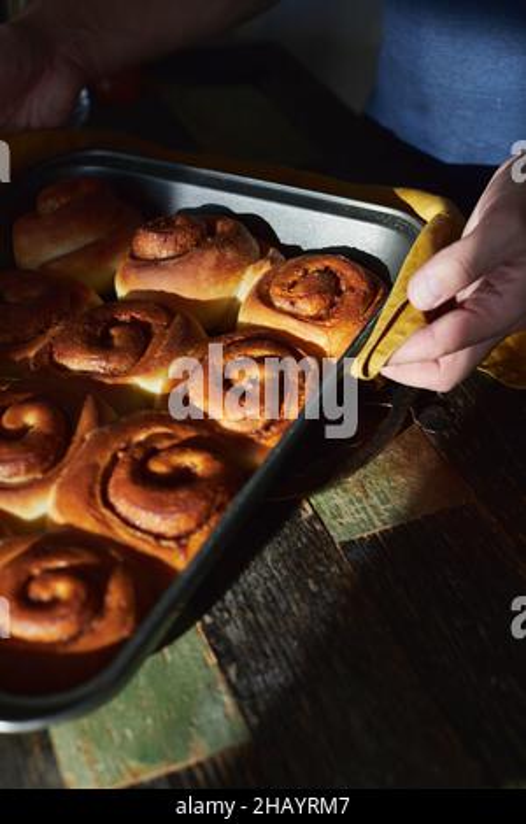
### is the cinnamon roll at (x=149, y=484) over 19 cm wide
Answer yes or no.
no

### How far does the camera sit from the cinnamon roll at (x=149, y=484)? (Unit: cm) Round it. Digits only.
54

